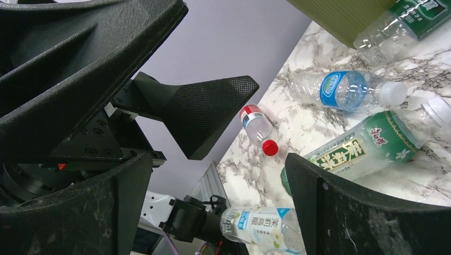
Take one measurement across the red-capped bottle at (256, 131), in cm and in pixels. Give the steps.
Actual span ≈ 6.1 cm
Endpoints: (248, 136), (271, 124)
Apparent span = √((271 - 248)² + (136 - 124)²) = 26 px
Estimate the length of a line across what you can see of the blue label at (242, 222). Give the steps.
Actual span ≈ 3.0 cm
Endpoints: (241, 229), (245, 211)
Apparent span = √((245 - 241)² + (229 - 211)²) = 18 px
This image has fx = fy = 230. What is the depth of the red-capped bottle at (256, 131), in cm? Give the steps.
Depth = focal length × actual span / apparent span = 230 × 6.1 / 26 = 54.0 cm
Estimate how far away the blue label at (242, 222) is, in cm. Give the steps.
Depth = focal length × actual span / apparent span = 230 × 3.0 / 18 = 38.3 cm
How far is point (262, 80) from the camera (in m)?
0.75
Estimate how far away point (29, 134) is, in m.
0.08
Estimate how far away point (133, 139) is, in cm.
17.5
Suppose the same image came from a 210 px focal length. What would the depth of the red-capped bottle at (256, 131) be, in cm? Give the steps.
Depth = focal length × actual span / apparent span = 210 × 6.1 / 26 = 49.3 cm
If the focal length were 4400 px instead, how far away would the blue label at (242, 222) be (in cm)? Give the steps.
Depth = focal length × actual span / apparent span = 4400 × 3.0 / 18 = 733.3 cm
